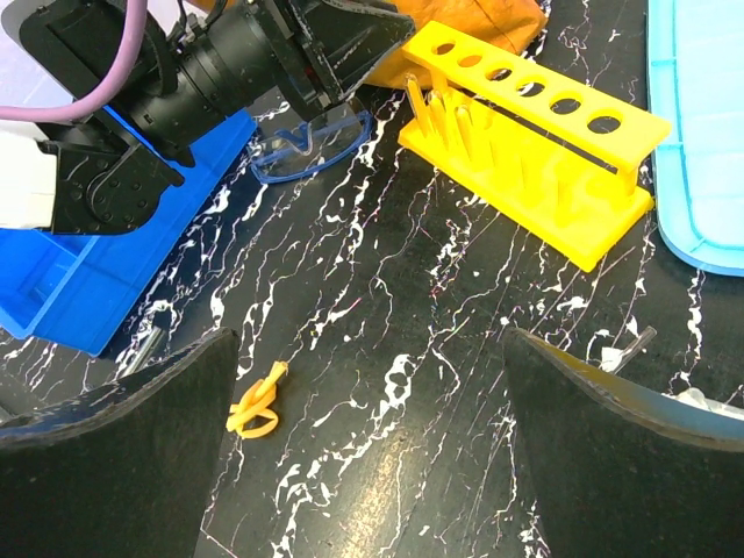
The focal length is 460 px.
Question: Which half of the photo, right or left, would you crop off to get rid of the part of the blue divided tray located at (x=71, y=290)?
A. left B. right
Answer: A. left

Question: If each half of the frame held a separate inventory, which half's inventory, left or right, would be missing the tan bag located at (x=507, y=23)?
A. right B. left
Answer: B. left

